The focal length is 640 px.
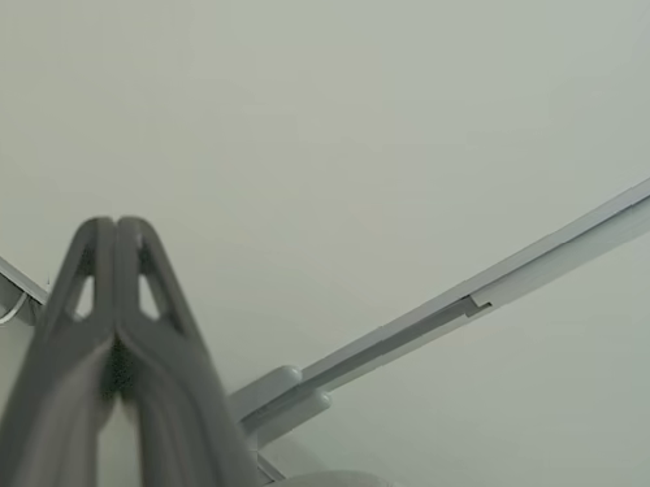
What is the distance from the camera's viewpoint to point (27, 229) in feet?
2.350

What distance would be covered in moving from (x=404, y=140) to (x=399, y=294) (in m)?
0.233

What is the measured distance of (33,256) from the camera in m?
0.742

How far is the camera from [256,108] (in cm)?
69.3

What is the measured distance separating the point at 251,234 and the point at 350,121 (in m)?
0.180

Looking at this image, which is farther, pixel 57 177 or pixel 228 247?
pixel 228 247

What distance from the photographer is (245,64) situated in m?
0.659

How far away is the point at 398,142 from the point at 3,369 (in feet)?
1.807

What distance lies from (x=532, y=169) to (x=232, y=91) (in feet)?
1.204

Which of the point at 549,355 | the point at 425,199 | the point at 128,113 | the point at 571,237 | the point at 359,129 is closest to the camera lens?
the point at 128,113

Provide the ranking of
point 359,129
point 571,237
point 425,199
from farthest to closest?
point 571,237 > point 425,199 > point 359,129

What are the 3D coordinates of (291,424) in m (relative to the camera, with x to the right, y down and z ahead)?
(-0.054, 0.278, 1.035)

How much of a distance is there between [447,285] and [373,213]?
0.164 m

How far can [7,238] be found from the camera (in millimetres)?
717

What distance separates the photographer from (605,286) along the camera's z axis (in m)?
0.971

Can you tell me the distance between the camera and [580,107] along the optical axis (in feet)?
2.593

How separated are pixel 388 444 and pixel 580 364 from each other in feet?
0.993

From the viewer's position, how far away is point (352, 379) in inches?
39.56

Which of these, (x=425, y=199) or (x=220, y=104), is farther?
(x=425, y=199)

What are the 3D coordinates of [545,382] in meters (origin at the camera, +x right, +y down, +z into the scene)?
(0.307, 0.200, 1.075)

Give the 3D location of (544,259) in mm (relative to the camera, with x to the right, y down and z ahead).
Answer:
(266, 17, 924)

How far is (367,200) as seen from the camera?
80.3 centimetres

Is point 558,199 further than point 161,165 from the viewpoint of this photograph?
Yes
